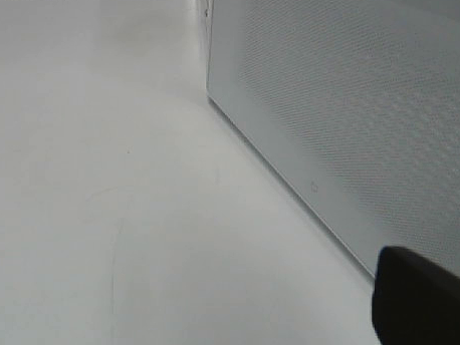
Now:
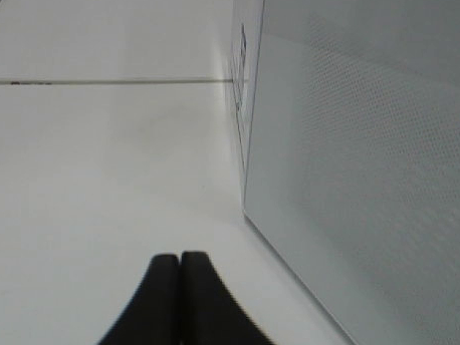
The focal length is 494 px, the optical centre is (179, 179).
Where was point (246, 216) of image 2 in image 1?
[209, 97]
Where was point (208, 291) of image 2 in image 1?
on the gripper
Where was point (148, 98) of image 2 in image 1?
[129, 7]
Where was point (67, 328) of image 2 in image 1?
[71, 175]
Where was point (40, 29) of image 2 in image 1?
out of view
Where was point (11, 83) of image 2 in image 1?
out of view
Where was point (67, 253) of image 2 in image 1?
[67, 126]
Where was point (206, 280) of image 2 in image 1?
on the gripper
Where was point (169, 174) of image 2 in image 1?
[147, 68]
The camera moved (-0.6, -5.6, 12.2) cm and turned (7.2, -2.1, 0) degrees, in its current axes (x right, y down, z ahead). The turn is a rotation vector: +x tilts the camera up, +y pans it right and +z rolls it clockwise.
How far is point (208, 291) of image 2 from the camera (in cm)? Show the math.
Same point in image 1: it moves with the camera, so can't triangulate
Depth ~ 9.8 cm
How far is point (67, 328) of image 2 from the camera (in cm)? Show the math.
Same point in image 1: (71, 175)
Lens distortion: small
Corrected for the turn = (71, 175) rotated by (-7.2, 2.1, 0) degrees = (89, 237)
Disparity in y = 237 - 328 = -91 px
Pixels from centre = 237 - 179 = 58 px
Depth = (focal length * move down - pixels from centre * move ahead) / disparity = (494 * (-5.6) - 58 * 12.2) / (-91) = (-2766.4 - 707.6) / (-91) = -3474 / (-91) = 38.2 cm
